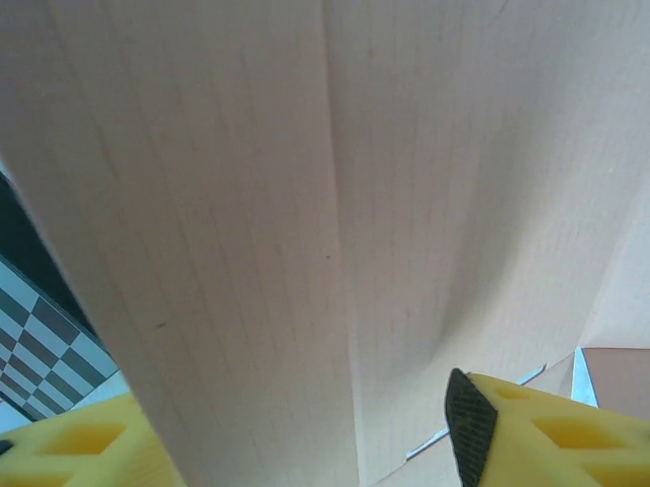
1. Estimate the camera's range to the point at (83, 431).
Its depth is about 7.0cm.
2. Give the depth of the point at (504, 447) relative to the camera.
The point at (504, 447) sits about 6.5cm away.
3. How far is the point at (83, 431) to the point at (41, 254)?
Close to 27.5cm.
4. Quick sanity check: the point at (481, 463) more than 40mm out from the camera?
yes
